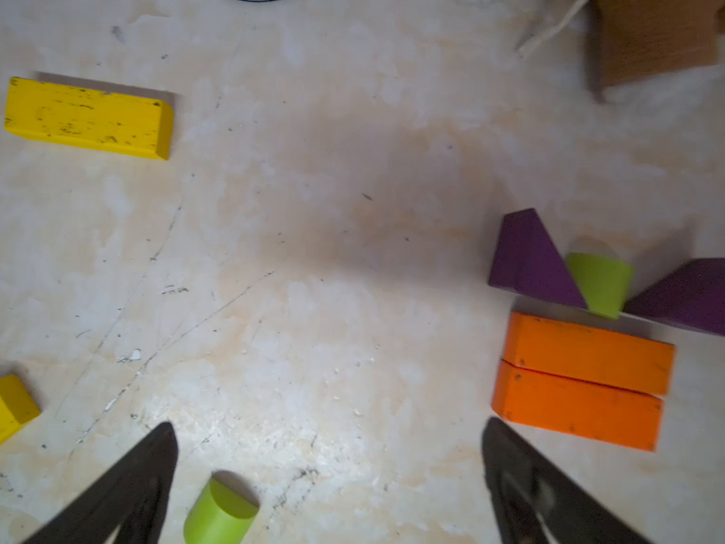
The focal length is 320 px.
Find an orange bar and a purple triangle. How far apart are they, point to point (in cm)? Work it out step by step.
Orange bar: pixel (547, 345), depth ≈ 18.8 cm
Purple triangle: pixel (679, 295), depth ≈ 18.2 cm
Difference in the image plane ≈ 7.7 cm
Depth difference = 18.8 − 18.2 = 0.6 cm
Distance = √(difference in the image plane² + depth difference²) = √(7.7² + 0.6²) = 7.7 cm
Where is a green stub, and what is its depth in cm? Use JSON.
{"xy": [600, 275], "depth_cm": 18.7}
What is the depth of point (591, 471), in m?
0.203
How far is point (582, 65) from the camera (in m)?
0.205
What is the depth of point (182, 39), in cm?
20.3
